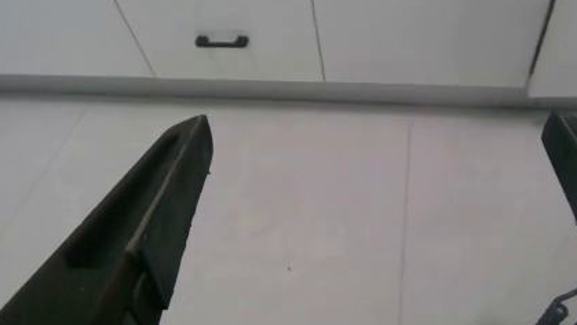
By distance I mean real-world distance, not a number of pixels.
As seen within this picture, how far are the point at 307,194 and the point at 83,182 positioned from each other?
1.600ft

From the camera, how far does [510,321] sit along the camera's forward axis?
2.276 feet

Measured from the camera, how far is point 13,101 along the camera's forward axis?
1.235m

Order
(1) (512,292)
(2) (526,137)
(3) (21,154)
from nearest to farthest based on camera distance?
1. (1) (512,292)
2. (2) (526,137)
3. (3) (21,154)

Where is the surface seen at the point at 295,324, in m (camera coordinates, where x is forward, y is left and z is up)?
(0.758, -0.013, -0.264)

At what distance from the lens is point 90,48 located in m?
1.013

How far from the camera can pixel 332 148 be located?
97.0 cm

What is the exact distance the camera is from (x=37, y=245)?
952mm

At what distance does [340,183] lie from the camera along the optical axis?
2.992 feet

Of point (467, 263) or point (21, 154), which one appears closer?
point (467, 263)

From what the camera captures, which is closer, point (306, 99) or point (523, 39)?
point (523, 39)

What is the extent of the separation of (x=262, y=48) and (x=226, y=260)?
1.342ft

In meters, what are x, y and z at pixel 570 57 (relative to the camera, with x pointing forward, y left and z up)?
(0.781, -0.522, 0.195)

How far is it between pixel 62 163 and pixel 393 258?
29.70 inches

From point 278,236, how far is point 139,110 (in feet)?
1.656

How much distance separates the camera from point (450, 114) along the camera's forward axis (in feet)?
3.186

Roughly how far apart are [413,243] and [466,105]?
1.203 feet

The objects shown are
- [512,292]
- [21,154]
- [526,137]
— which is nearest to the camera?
[512,292]

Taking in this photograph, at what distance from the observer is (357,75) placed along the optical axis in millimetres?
907

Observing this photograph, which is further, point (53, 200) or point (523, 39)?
point (53, 200)

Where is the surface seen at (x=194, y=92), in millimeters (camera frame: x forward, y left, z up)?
(1120, 219, 166)

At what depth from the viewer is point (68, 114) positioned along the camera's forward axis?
1173 millimetres

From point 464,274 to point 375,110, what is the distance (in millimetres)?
418
